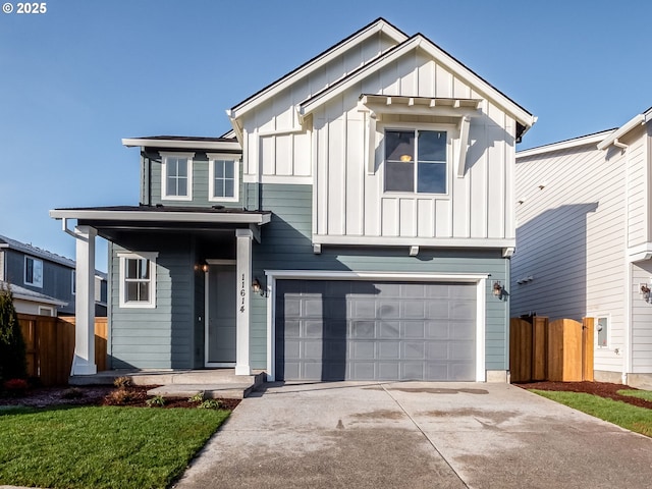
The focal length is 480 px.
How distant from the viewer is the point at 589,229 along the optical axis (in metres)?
12.2

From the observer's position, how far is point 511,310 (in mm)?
16938

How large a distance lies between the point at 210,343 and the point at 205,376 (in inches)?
75.9

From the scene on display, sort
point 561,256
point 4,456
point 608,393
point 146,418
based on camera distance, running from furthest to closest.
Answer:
1. point 561,256
2. point 608,393
3. point 146,418
4. point 4,456

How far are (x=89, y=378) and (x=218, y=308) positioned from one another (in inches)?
121

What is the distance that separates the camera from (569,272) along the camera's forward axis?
13.0 metres

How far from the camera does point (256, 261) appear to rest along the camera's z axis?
10062 mm

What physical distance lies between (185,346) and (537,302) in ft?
34.5

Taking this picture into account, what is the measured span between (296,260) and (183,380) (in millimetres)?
3193

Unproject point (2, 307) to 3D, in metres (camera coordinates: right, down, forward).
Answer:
(-5.93, 1.15, 8.88)

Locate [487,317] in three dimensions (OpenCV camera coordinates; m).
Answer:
(3.40, 1.53, 10.20)

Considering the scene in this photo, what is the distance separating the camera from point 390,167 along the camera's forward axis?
10.1 meters

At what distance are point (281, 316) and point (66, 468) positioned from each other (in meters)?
6.03

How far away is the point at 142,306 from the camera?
1038 cm

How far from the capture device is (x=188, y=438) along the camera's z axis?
5312 mm

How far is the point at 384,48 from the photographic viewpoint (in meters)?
11.7

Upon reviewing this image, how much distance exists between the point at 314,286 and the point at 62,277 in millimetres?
20522

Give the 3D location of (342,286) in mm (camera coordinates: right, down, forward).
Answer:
(356, 896, 10281)

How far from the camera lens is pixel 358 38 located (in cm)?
1127

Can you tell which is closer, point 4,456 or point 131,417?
point 4,456

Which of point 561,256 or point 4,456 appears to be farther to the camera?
point 561,256

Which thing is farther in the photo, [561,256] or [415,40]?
[561,256]

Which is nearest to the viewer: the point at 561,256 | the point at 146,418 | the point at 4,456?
the point at 4,456
